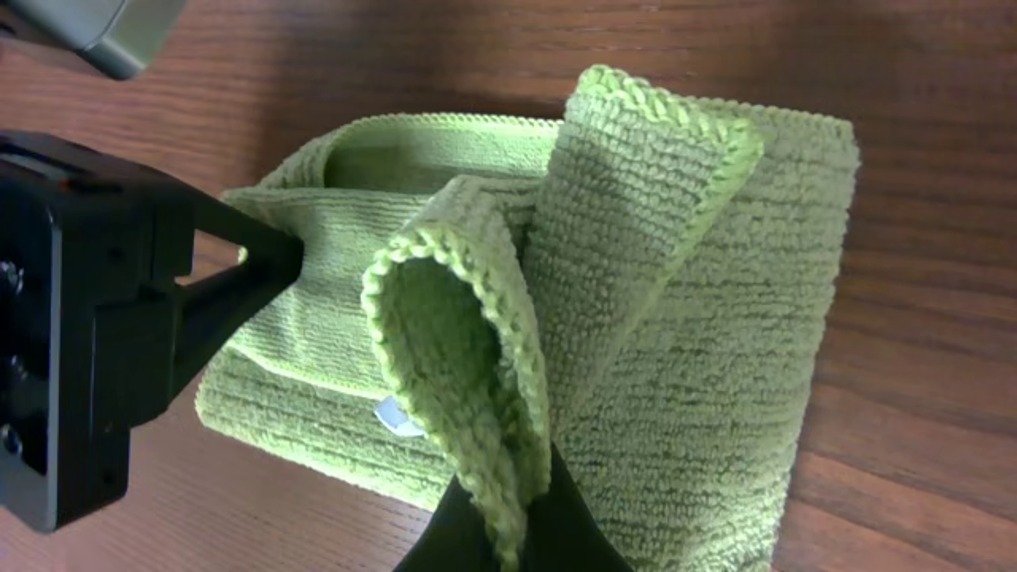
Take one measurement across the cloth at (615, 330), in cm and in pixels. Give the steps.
True size ≈ 15.8 cm
Edge pixels: (305, 261), (809, 374)
Size in pixels = √((809 - 305)² + (374 - 261)²) = 517 px
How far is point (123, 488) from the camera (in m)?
0.101
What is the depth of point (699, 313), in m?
0.117
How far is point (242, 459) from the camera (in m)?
0.210
